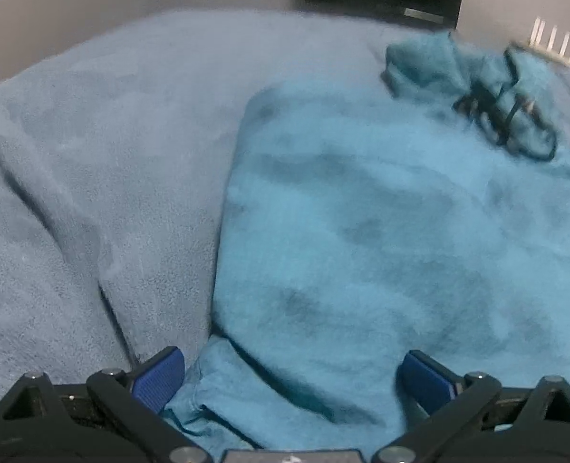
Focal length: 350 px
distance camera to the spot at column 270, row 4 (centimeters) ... 189.4
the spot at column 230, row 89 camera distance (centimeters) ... 41.3
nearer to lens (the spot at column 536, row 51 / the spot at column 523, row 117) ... spot at column 523, row 117
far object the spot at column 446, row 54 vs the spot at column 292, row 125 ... spot at column 446, row 54
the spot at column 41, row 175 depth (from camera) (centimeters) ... 23.6
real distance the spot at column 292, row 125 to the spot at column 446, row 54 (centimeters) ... 31.8
